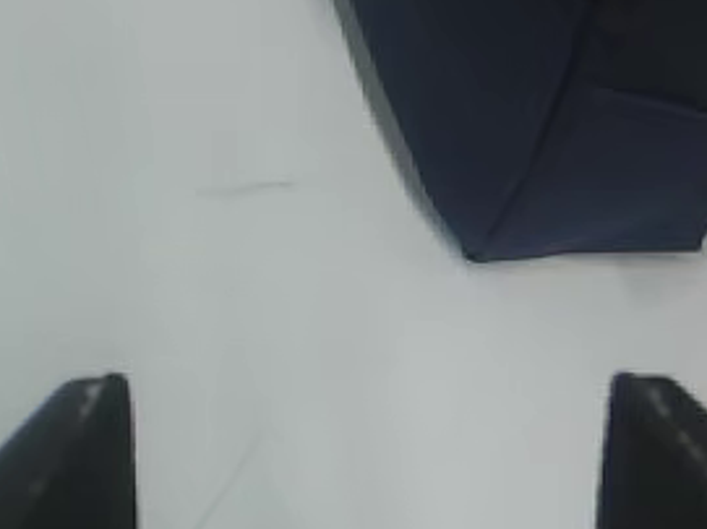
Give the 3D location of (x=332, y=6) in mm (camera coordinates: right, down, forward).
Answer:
(-8, -100, 489)

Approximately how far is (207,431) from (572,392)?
11.4 centimetres

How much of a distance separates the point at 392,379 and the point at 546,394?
0.048 metres

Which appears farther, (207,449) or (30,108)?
(30,108)

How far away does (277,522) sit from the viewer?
1.266 feet

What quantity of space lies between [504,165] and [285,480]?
115 mm

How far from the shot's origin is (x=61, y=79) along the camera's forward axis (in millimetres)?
468

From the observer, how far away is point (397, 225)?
43.9 centimetres

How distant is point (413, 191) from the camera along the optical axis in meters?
0.445

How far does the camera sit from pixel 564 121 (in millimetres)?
363

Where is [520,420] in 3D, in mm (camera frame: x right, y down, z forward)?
(51, 48, 404)

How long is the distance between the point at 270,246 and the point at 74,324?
69 mm

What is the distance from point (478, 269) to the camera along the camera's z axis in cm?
43.1

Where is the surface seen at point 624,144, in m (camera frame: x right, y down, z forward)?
(0.077, -0.034, 0.366)

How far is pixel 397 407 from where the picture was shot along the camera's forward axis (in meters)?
0.405

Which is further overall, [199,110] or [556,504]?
[199,110]

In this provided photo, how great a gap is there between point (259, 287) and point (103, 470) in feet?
1.046

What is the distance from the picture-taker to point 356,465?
1.298ft

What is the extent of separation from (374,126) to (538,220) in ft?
0.280

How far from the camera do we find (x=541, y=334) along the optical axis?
16.50 inches
